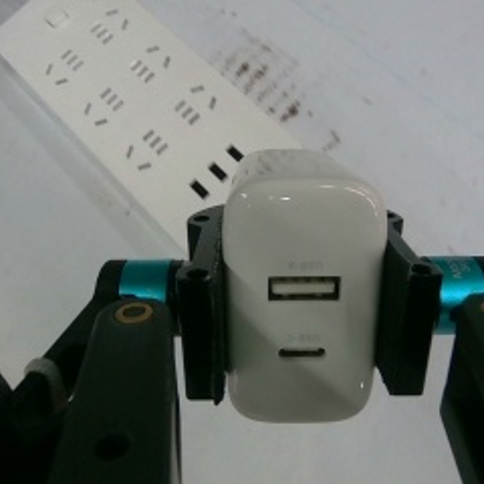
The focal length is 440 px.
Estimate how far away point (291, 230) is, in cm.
8.6
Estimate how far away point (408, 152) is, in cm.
25.8
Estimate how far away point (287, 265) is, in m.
0.088
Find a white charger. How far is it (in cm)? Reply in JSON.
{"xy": [305, 216], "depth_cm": 8.5}
